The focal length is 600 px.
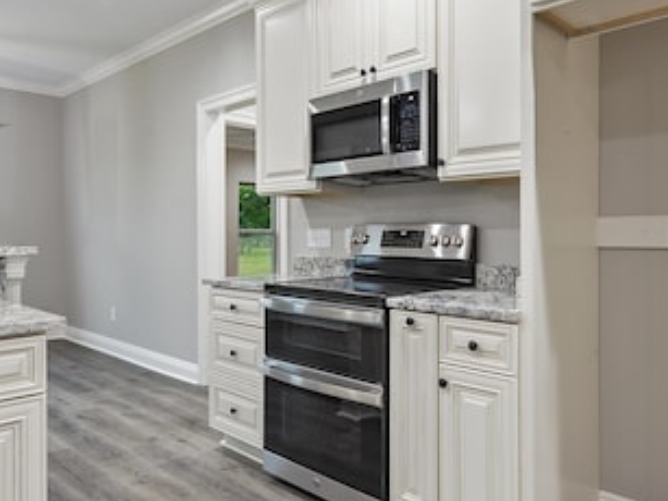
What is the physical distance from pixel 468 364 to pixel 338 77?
1.54 meters

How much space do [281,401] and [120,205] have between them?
351cm

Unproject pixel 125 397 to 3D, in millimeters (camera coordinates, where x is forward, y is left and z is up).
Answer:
(4420, 1445, -1033)

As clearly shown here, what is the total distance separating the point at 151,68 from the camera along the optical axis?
525 cm

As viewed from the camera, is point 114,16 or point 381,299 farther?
point 114,16

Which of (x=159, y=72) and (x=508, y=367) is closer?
(x=508, y=367)

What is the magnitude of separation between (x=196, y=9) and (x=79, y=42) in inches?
55.7

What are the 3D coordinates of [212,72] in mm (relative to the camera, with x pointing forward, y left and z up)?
(4477, 871, 1310)

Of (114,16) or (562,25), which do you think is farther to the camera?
(114,16)

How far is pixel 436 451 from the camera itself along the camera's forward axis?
2158 millimetres

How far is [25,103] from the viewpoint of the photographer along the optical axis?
6567 mm

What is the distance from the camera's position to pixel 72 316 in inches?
259

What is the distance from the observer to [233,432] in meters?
3.23

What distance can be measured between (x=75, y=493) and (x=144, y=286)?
2.59m

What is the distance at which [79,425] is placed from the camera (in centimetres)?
385

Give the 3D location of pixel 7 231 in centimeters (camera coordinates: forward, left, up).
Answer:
(642, 325, 20)

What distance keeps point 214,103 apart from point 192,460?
245cm

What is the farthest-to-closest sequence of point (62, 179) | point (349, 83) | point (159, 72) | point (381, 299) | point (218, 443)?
point (62, 179), point (159, 72), point (218, 443), point (349, 83), point (381, 299)

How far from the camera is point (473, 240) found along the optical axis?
2.65 m

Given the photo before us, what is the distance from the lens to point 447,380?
210cm

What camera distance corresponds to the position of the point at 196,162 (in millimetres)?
4570

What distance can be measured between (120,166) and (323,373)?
3.87 meters

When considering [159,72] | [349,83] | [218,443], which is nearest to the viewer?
[349,83]
